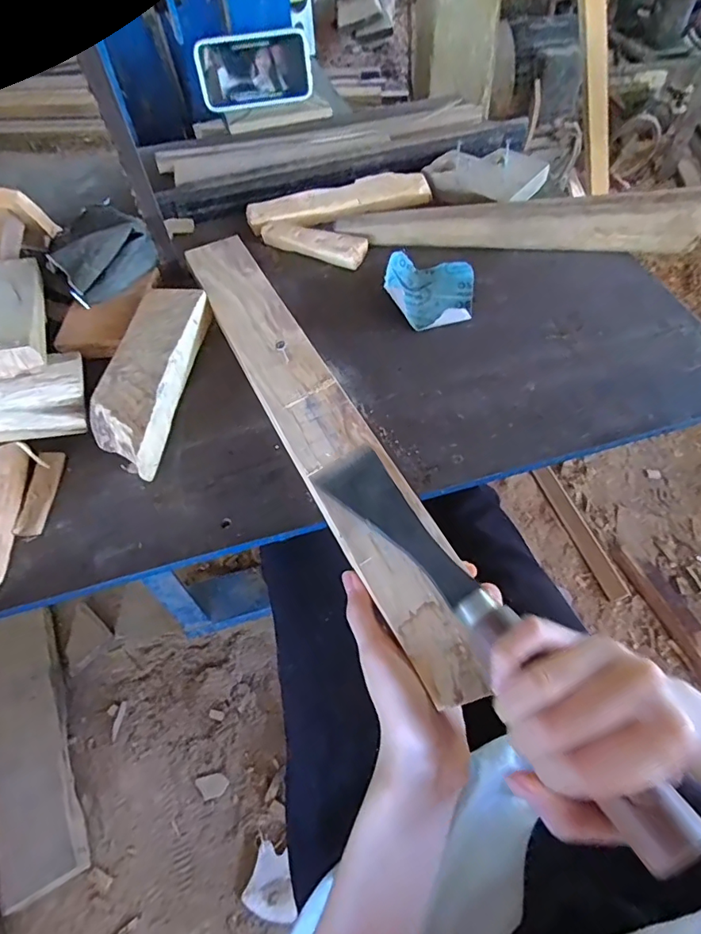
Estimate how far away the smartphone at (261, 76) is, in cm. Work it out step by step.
Opposite edges: (198, 79), (310, 61)
True size parallel to the image plane ≈ 16.0 cm
Size in pixels = √((310 - 198)² + (79 - 61)²) = 113 px
Focal length ≈ 510 px
Depth = focal length × true size / size in pixels = 510 × 16.0 / 113 = 72.2 cm
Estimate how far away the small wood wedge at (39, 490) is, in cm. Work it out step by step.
Opposite edges: (54, 452), (26, 539)
True size parallel to the image plane ≈ 6.7 cm
Size in pixels = √((54 - 26)² + (539 - 452)²) = 91 px
Depth = focal length × true size / size in pixels = 510 × 6.7 / 91 = 37.5 cm
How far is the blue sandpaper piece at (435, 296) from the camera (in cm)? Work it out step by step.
Opposite edges: (384, 289), (474, 289)
True size parallel to the image plane ≈ 8.7 cm
Size in pixels = 474 - 384 = 90 px
Depth = focal length × true size / size in pixels = 510 × 8.7 / 90 = 49.3 cm
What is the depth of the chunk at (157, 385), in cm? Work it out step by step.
Opposite edges: (196, 289), (130, 472)
True size parallel to the image plane ≈ 16.0 cm
Size in pixels = √((196 - 130)² + (472 - 289)²) = 195 px
Depth = focal length × true size / size in pixels = 510 × 16.0 / 195 = 41.8 cm
